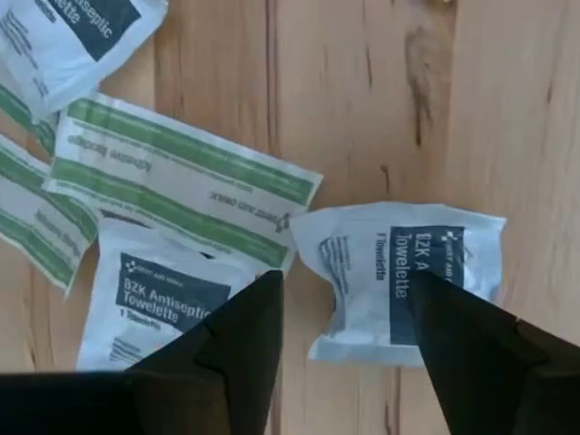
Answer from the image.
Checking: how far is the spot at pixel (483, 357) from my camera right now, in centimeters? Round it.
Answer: 7 centimeters.
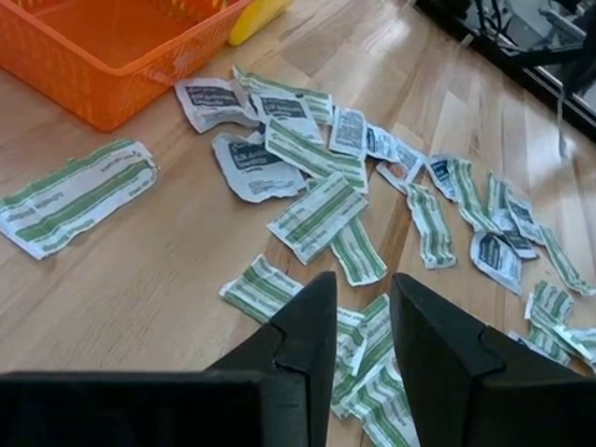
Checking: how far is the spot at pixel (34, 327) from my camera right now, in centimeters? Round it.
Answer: 17 centimeters.
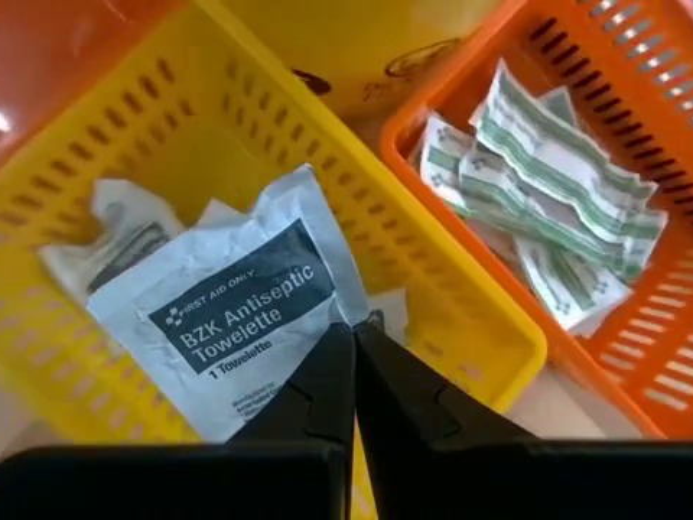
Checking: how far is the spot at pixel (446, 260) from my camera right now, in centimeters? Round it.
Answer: 15 centimeters.
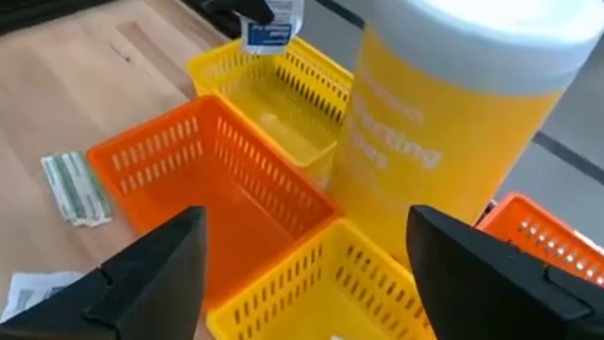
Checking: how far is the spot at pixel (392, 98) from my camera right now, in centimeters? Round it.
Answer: 24 centimeters.
